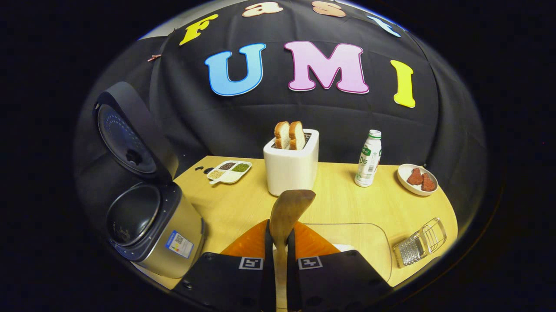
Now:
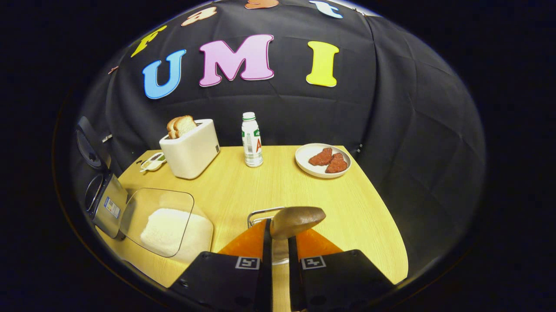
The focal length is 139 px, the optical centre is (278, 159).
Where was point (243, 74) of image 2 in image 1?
[339, 84]
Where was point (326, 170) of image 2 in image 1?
[423, 189]
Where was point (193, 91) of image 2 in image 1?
[278, 94]
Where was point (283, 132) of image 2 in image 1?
hidden
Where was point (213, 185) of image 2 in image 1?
[334, 208]
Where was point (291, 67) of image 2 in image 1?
[381, 84]
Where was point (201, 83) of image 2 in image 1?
[291, 86]
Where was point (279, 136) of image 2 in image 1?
hidden
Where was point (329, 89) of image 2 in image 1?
[409, 110]
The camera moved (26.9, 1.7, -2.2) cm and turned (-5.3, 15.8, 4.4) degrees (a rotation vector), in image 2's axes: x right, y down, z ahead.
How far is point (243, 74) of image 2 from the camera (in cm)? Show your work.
In image 1: (339, 84)
Lens distortion: too large to triangulate
Estimated depth ≈ 53.4 cm
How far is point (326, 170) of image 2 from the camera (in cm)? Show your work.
In image 1: (423, 189)
Lens distortion: too large to triangulate
Estimated depth ≈ 43.9 cm
